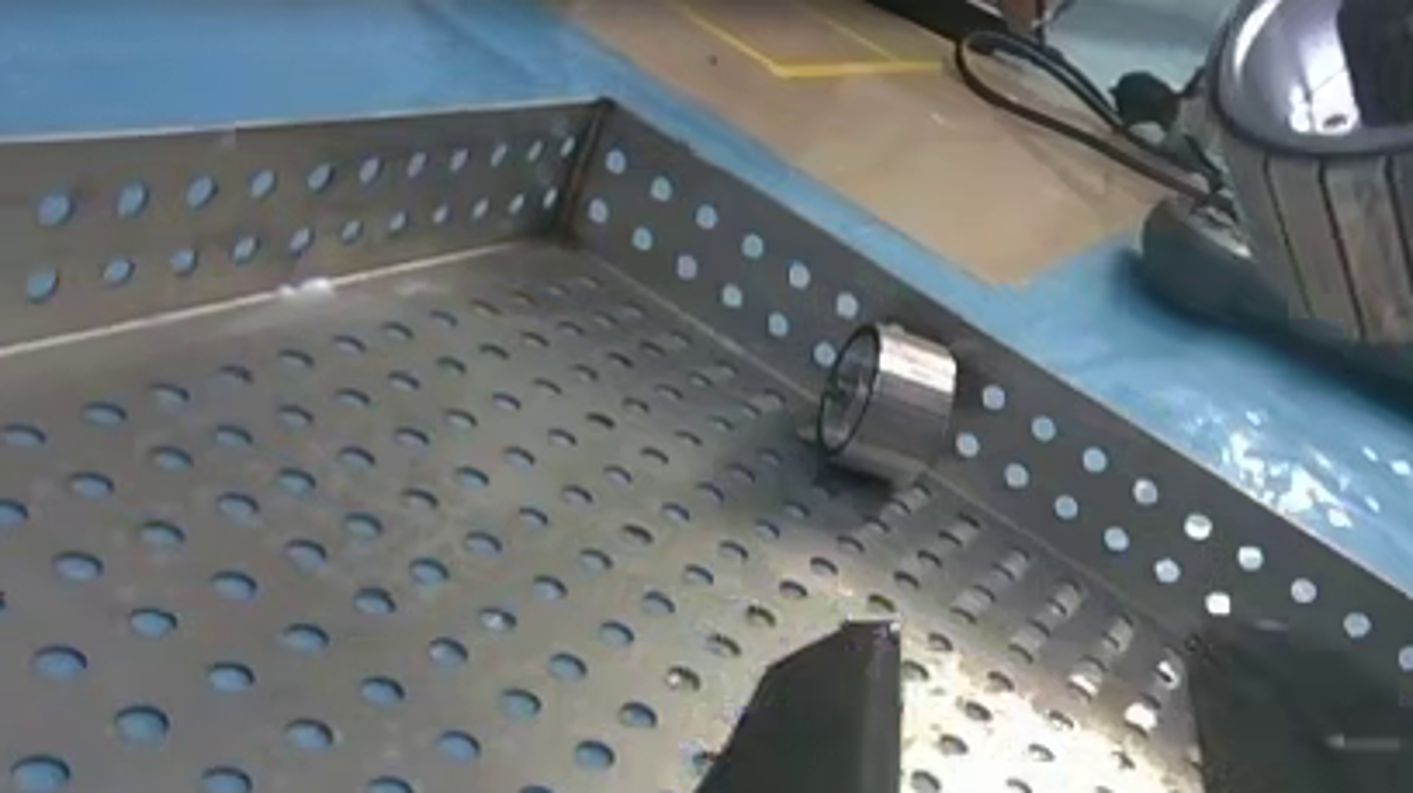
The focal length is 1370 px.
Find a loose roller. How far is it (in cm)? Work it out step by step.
Location: (891, 396)
Edges: (867, 477), (915, 332)
Size in the image = √((915 − 867)² + (477 − 332)²) = 153 px
Physical size ≈ 3.6 cm
Depth = focal length × physical size / size in the image = 1370 × 3.6 / 153 = 32.2 cm
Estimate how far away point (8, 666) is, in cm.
17.1
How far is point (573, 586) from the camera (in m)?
0.239
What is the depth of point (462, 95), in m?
0.414
